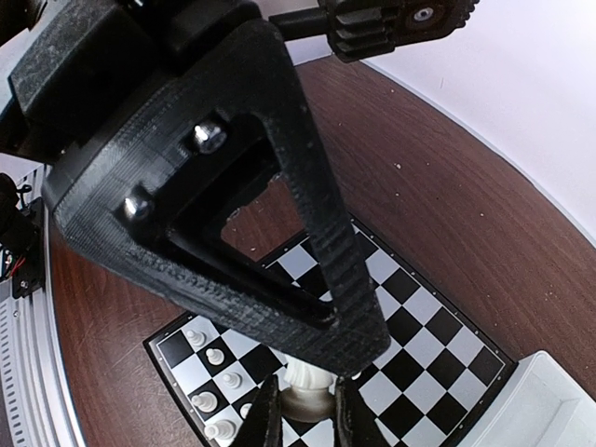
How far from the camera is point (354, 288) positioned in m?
0.067

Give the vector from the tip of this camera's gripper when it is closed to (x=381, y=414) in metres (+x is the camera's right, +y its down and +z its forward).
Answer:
(0.069, 0.119, 0.149)

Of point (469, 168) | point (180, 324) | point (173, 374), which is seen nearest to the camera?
point (173, 374)

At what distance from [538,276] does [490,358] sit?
0.145 m

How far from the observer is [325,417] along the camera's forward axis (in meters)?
0.080

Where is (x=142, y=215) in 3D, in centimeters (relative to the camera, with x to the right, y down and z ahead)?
(-3.4, -0.1, 6.2)

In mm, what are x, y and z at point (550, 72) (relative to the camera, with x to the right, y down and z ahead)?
(357, -214, 320)

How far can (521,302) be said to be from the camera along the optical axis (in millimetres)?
306

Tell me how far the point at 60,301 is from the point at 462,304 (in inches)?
20.00

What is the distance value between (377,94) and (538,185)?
13.32 inches

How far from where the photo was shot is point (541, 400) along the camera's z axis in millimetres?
232

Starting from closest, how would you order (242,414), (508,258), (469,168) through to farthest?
(242,414), (508,258), (469,168)

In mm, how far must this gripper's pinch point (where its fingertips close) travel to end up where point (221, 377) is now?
215

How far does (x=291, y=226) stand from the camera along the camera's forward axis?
0.387 metres

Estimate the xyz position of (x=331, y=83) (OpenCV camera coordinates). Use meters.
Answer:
(0.057, -0.274, 0.586)

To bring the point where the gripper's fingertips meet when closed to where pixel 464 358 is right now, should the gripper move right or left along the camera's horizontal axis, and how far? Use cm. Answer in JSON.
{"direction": "right", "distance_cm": 15.8}

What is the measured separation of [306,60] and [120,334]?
692 mm

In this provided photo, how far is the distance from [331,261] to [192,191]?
0.034 m

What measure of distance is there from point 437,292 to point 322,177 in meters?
0.295

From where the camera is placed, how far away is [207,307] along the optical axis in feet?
0.213

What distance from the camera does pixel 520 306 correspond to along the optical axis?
0.993 ft

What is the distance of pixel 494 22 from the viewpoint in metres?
0.359

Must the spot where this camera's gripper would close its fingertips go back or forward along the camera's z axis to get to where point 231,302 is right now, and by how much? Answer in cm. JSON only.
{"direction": "back", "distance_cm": 2.7}

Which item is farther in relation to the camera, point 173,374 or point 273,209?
point 273,209

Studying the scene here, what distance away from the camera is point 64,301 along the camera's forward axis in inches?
13.12

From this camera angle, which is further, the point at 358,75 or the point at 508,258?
the point at 358,75
